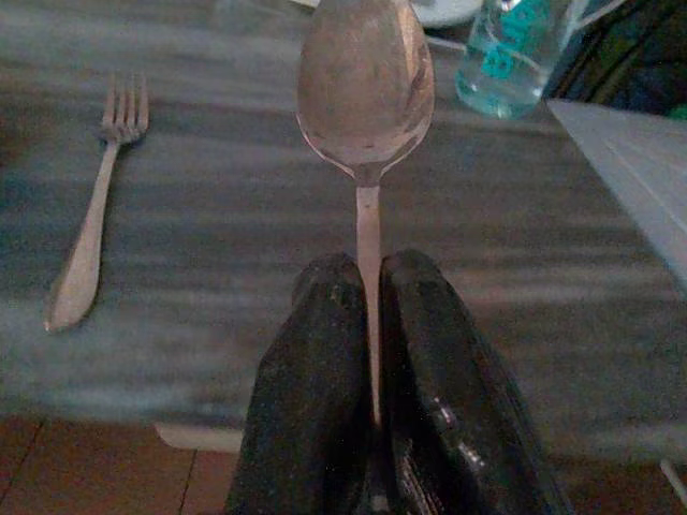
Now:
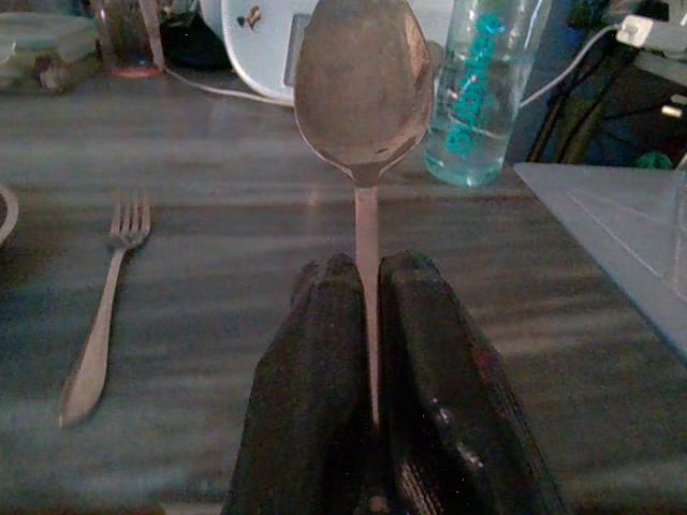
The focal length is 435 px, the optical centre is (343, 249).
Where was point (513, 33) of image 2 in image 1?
out of view
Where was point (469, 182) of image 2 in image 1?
[500, 113]
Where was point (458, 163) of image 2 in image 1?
[492, 90]
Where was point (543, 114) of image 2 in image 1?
[578, 49]
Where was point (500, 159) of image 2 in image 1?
[537, 92]
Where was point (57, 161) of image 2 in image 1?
[38, 33]
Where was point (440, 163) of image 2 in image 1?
[472, 88]
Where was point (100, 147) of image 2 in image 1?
[89, 24]
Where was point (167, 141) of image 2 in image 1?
[168, 27]
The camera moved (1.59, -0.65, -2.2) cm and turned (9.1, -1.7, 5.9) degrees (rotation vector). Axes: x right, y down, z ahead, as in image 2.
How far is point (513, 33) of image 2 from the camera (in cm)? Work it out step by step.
In image 1: out of view, so can't triangulate
Depth: about 29.8 cm
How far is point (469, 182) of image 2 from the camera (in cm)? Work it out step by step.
In image 1: (500, 113)
Lens distortion: small
With the camera's turn undone = (500, 113) rotated by (-9.1, 1.7, -5.9) degrees = (497, 169)
Disparity in x = 497 - 469 = 28 px
Pixels from centre = 497 - 343 = 154 px
Depth = (focal length * move right - pixels from centre * move ahead) / disparity = (435 * 1.59 - 154 * (-2.2)) / 28 = (691.65 - (-338.8)) / 28 = 1030.45 / 28 = 36.8 cm
